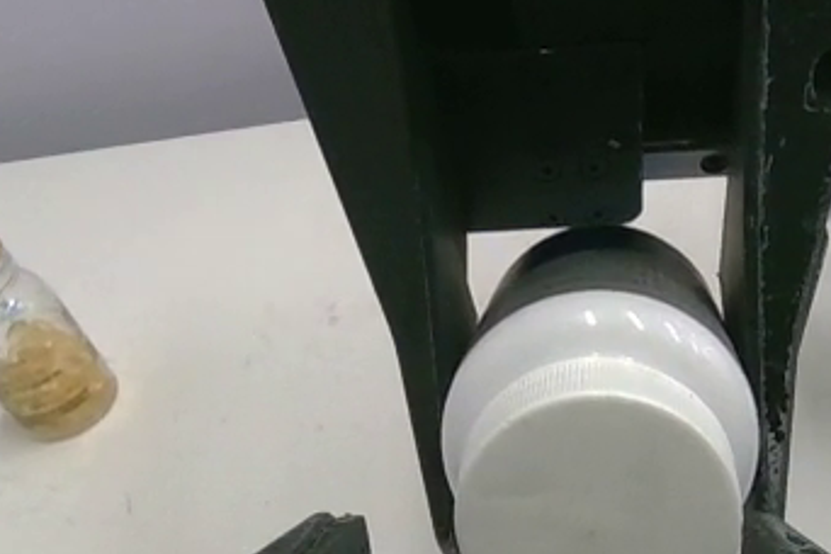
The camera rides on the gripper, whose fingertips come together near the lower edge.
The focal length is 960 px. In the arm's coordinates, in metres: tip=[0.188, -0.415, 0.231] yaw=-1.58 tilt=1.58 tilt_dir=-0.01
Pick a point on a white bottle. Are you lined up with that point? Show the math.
White bottle: pixel (598, 411)
Where the gripper would land if lowered vertically: (548, 537)
Offset right in the image: about 0.011 m
Offset up in the image: about -0.002 m
Image right, in the arm's axes = (cos(yaw), sin(yaw)) = (cos(-1.58), sin(-1.58)) = (-0.009, -1.000)
Image up, in the arm's axes = (-sin(yaw), cos(yaw)) = (1.000, -0.009)
Move = offset right * image right + offset up * image up = 0.011 * (-0.009, -1.000) + (-0.002) * (1.000, -0.009) = (-0.002, -0.011) m
Target = tip + move = (0.188, -0.415) + (-0.002, -0.011) = (0.186, -0.426) m
Length of the move = sqrt((-0.002)^2 + (-0.011)^2) = 0.011 m
Lined up (within 0.02 m)? 0.011 < 0.02, so yes
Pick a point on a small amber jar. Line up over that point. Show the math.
Small amber jar: pixel (8, 329)
Where the gripper would land if lowered vertically: (548, 537)
Offset right in the image: about -0.258 m
Offset up in the image: about 0.213 m
Image right, in the arm's axes = (cos(yaw), sin(yaw)) = (cos(-1.58), sin(-1.58)) = (-0.009, -1.000)
Image up, in the arm's axes = (-sin(yaw), cos(yaw)) = (1.000, -0.009)
Move = offset right * image right + offset up * image up = -0.258 * (-0.009, -1.000) + 0.213 * (1.000, -0.009) = (0.215, 0.256) m
Target = tip + move = (0.188, -0.415) + (0.215, 0.256) = (0.403, -0.159) m
Length of the move = sqrt(0.215^2 + 0.256^2) = 0.334 m
Lined up before moving (within 0.02 m)? 0.334 >= 0.02, so no
